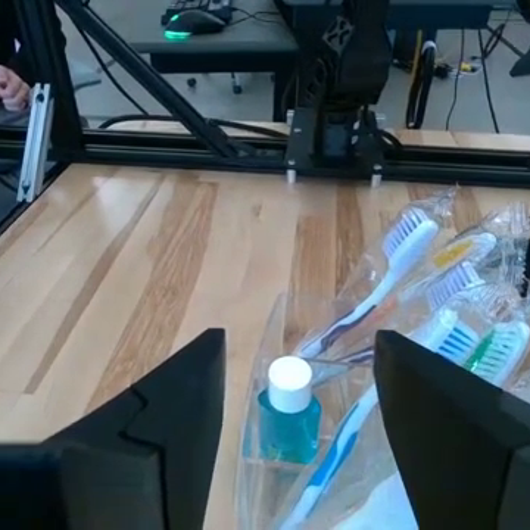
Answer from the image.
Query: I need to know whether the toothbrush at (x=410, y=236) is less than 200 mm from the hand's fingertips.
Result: yes
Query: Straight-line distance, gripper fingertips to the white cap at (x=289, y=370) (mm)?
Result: 142 mm.
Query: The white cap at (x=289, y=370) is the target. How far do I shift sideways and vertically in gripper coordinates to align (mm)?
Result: 7 mm right, 81 mm down.
